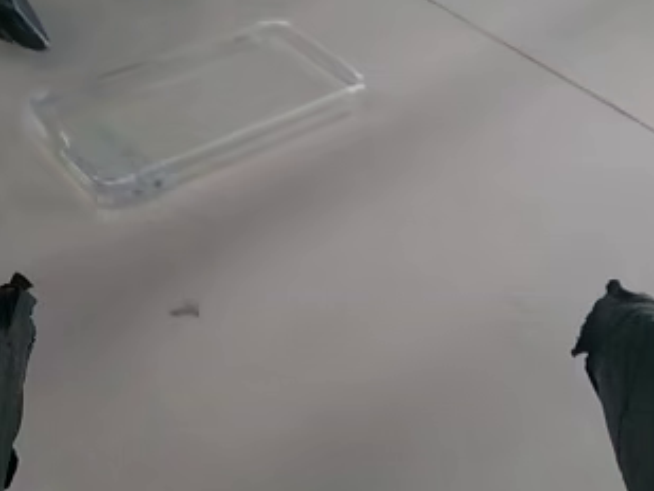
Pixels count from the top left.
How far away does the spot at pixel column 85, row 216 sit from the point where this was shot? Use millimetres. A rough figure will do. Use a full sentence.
The distance from the camera to the spot at pixel column 85, row 216 is 253 mm.

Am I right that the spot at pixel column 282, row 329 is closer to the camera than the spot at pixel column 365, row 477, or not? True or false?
False

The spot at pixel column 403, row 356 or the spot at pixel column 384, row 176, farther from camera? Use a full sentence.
Looking at the spot at pixel column 403, row 356 and the spot at pixel column 384, row 176, the one further back is the spot at pixel column 384, row 176.

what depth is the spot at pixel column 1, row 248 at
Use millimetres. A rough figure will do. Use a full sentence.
Relative to the camera, the spot at pixel column 1, row 248 sits at a depth of 238 mm.

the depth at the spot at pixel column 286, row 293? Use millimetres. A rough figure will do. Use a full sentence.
The estimated depth of the spot at pixel column 286, row 293 from the camera is 241 mm.

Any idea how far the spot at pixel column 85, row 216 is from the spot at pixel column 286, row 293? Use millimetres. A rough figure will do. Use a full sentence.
In the real scene, the spot at pixel column 85, row 216 and the spot at pixel column 286, row 293 are separated by 68 mm, point to point.

